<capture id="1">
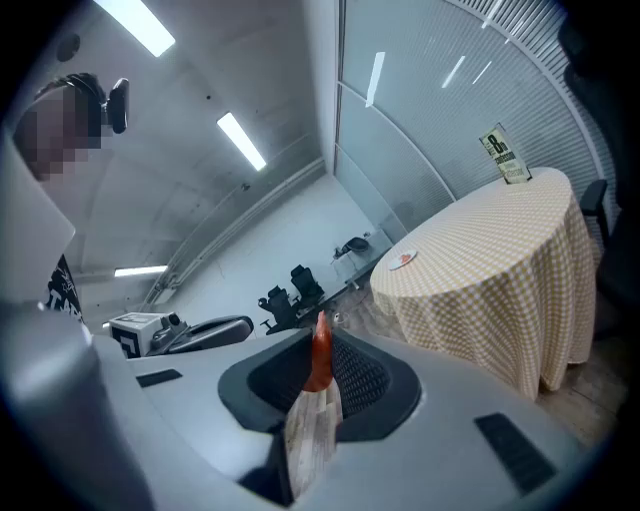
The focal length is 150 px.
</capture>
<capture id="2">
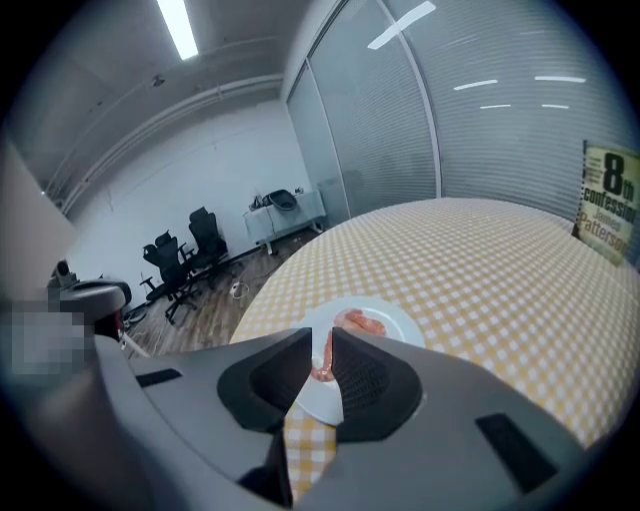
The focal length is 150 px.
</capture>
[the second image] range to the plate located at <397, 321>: 0.16 meters
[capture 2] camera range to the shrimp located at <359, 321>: 0.17 meters
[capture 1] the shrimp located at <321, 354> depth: 0.10 meters
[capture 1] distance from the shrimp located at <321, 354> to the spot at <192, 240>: 4.76 meters
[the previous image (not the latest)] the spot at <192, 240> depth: 3.36 meters
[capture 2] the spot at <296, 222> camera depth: 2.32 meters
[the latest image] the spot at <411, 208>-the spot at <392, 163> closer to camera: The spot at <411, 208>
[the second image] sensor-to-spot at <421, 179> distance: 0.78 meters
